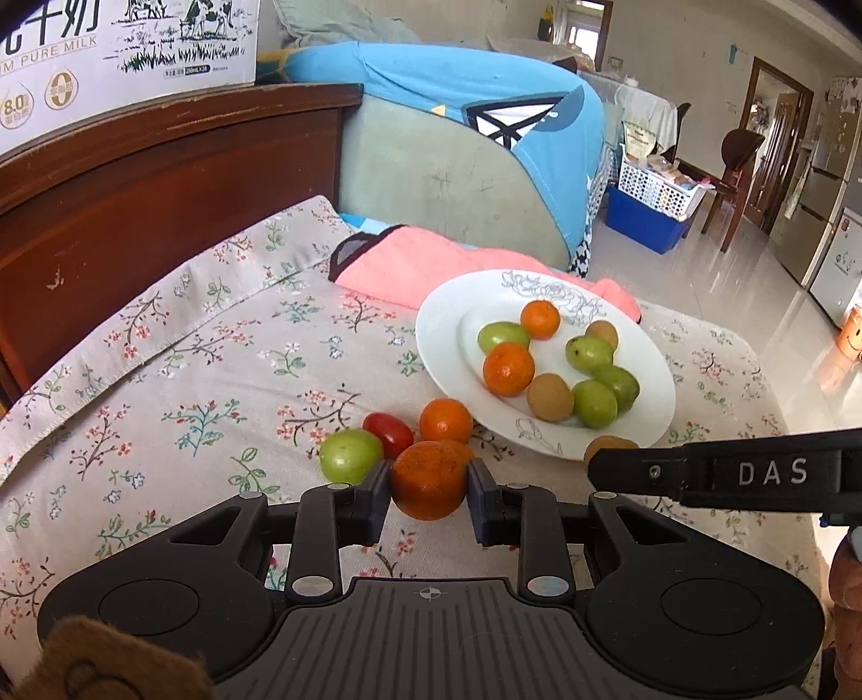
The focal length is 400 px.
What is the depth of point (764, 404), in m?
0.306
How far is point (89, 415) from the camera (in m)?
0.203
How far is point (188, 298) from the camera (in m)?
0.282
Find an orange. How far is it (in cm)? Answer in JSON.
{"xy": [429, 478], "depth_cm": 13.7}
